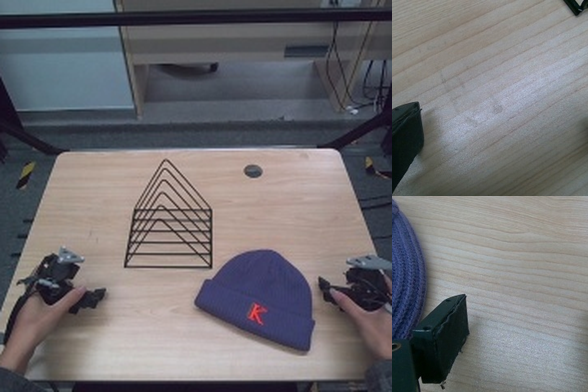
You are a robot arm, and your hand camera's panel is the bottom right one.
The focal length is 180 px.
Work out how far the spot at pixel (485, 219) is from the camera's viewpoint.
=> I'd say 15.0 centimetres.
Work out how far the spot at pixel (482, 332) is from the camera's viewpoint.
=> I'd say 10.5 centimetres.
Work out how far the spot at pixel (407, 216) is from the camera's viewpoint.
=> I'd say 16.2 centimetres.
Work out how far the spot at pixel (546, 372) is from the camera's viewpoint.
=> I'd say 9.0 centimetres.
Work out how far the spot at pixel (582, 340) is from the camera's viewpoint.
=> I'd say 9.4 centimetres.
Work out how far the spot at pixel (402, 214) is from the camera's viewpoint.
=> I'd say 14.5 centimetres.
